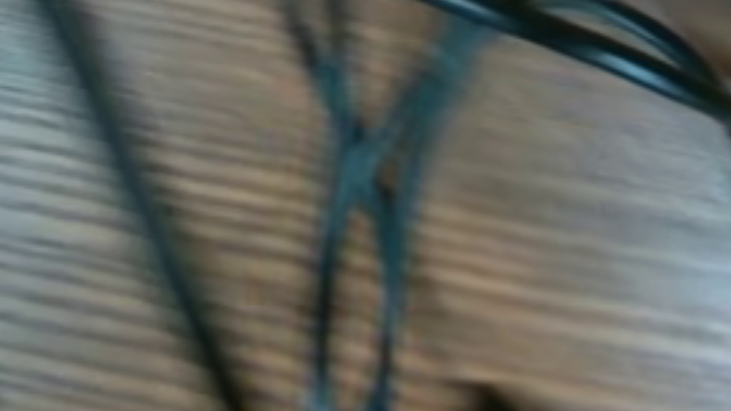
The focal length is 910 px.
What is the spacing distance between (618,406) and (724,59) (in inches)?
3.28

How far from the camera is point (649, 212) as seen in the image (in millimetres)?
175

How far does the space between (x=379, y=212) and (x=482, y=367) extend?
0.149ft

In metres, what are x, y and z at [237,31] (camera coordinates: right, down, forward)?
(-0.023, -0.031, 0.156)

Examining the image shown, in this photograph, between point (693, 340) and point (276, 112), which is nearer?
point (276, 112)

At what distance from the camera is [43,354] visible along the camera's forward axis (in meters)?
0.210

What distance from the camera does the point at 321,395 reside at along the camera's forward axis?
8.31 inches

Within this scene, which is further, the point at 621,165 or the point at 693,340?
the point at 693,340

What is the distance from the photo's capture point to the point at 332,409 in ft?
0.700

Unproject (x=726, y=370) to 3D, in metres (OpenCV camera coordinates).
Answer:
(0.071, 0.032, 0.197)

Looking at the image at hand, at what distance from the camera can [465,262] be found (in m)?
0.184

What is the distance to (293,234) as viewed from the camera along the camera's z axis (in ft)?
0.600

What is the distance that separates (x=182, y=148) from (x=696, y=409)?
120 millimetres

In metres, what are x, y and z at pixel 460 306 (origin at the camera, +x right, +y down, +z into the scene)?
(0.018, 0.020, 0.192)

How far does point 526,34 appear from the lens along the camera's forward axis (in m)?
0.148

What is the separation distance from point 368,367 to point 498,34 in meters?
0.084

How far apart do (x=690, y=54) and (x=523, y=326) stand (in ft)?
0.218

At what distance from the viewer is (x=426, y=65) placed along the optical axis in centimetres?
15.8

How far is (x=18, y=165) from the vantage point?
0.177 meters
